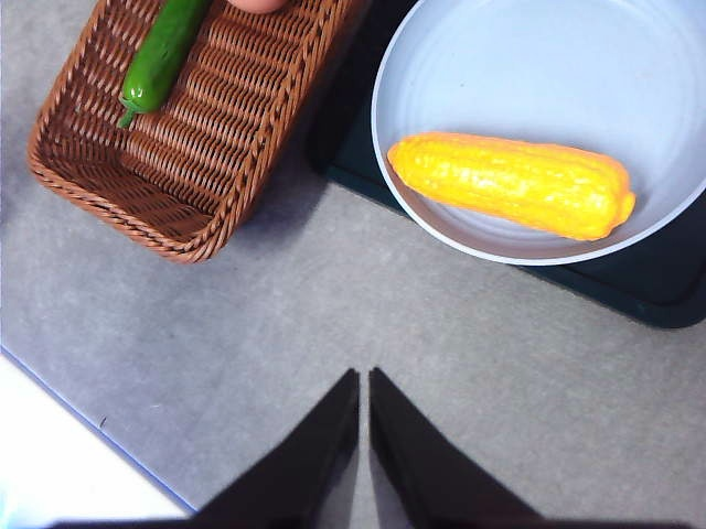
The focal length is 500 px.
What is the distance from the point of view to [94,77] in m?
0.379

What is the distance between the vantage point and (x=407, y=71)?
33.3 centimetres

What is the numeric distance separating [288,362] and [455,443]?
121mm

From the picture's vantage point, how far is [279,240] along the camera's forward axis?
0.359 metres

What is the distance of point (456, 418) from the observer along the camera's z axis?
0.299 metres

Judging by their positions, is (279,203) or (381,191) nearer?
(381,191)

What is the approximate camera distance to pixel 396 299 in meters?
0.325

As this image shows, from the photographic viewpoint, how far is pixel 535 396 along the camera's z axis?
0.945 feet

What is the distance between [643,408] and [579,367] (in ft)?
0.122

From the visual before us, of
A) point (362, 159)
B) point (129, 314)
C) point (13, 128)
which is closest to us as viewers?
point (362, 159)

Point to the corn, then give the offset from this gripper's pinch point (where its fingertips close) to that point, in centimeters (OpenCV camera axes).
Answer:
(513, 185), offset (8.1, -7.1, 14.6)

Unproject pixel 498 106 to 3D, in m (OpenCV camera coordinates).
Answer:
(0.087, -0.101, 0.320)

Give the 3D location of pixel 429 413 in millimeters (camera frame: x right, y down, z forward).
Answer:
(41, 93, 305)

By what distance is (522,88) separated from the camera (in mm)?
317

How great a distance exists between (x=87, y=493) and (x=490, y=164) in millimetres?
369

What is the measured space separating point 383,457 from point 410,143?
0.769 ft

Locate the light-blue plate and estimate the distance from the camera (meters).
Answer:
[462, 65], 0.331 meters

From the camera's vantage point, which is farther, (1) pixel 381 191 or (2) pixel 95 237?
(2) pixel 95 237

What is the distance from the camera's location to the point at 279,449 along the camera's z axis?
0.082 m
